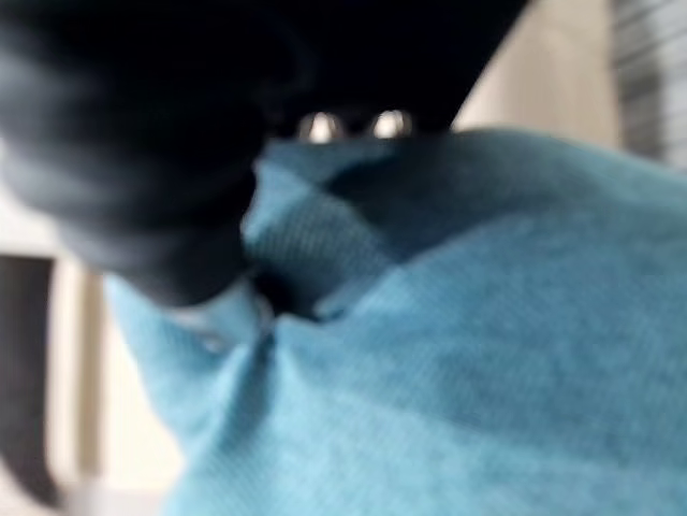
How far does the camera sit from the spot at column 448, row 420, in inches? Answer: 3.1
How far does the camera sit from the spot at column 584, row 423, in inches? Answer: 3.6
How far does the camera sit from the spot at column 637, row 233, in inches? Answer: 4.2
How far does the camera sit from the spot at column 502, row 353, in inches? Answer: 3.8
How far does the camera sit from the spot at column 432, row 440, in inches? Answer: 3.2
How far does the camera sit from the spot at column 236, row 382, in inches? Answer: 3.6
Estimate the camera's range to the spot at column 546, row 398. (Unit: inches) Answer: 3.6
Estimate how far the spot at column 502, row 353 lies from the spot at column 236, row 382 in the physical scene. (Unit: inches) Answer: 2.9
